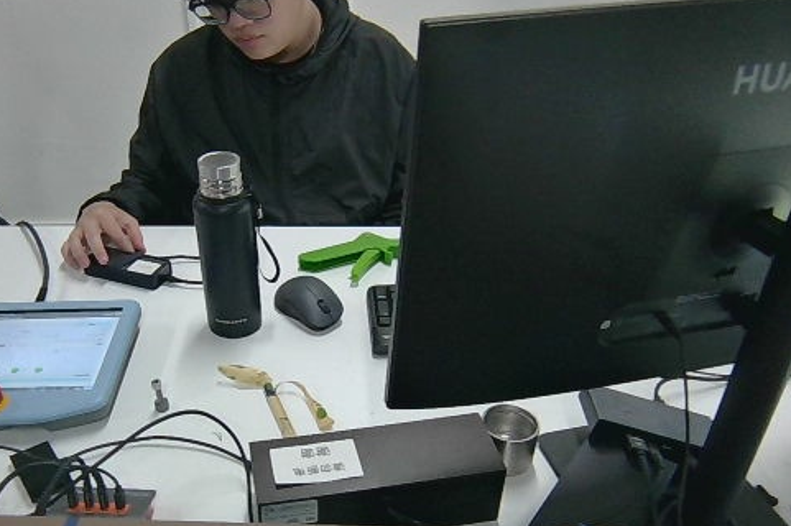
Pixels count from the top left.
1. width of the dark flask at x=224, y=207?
It's about 6.4 cm across.
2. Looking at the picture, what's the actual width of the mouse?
Probably around 6.3 cm.
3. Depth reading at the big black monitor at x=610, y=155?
It's roughly 51.5 cm from the lens.
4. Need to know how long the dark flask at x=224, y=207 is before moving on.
Best guess, 22.8 cm.
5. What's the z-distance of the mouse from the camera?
The camera is 98.5 cm from the mouse.
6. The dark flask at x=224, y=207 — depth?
Approximately 86.3 cm.
